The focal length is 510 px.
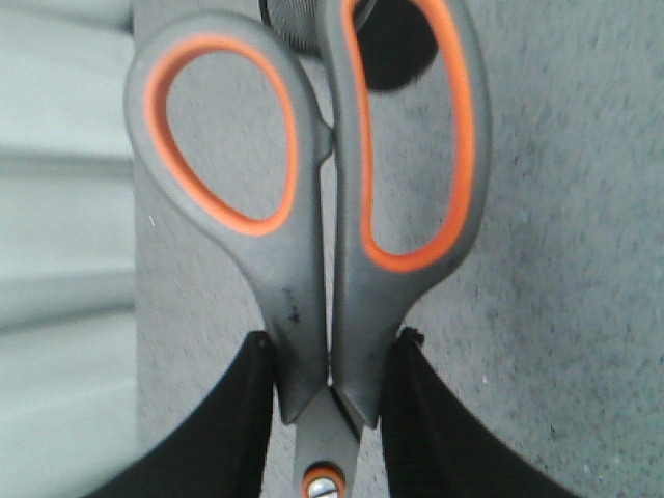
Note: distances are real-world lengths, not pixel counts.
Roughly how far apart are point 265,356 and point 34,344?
0.428 metres

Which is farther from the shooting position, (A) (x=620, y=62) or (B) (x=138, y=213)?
(B) (x=138, y=213)

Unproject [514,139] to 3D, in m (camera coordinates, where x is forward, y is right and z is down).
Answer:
(0.330, 0.116, -0.057)

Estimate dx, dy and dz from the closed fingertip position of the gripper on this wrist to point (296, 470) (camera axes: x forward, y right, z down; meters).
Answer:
(0.005, -0.008, 0.024)

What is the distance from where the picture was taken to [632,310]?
29.1 cm

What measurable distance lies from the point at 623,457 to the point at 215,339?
32.3 centimetres

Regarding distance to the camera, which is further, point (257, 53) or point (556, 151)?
point (556, 151)

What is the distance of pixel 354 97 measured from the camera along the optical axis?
106 millimetres

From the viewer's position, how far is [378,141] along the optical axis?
0.383 metres

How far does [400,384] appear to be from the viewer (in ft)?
0.306

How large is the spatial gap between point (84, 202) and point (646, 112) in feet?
1.527

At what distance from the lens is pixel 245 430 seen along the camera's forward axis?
0.247 feet

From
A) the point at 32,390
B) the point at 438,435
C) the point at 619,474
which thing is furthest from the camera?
the point at 32,390

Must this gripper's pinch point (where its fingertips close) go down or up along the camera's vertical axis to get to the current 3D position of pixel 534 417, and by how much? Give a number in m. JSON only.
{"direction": "down", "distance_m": 0.083}

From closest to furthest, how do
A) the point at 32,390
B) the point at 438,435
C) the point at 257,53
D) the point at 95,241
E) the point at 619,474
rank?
the point at 438,435
the point at 257,53
the point at 619,474
the point at 32,390
the point at 95,241

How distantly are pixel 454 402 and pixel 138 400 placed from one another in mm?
507

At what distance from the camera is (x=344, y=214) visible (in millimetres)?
107

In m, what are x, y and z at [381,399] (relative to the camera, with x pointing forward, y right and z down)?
(0.111, 0.010, 0.037)

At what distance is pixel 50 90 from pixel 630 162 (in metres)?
0.461

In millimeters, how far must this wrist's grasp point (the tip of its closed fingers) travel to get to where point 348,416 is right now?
12

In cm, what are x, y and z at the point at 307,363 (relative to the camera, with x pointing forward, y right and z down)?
(11.1, -0.5, 2.9)

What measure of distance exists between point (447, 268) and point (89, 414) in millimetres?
480

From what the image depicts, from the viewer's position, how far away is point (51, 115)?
0.465 metres

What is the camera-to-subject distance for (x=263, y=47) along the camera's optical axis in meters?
0.102

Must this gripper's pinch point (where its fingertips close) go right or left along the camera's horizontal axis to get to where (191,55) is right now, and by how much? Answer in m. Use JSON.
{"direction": "left", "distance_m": 0.028}

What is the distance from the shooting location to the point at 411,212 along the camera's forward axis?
1.203 ft

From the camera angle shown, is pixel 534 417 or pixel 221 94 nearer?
pixel 534 417
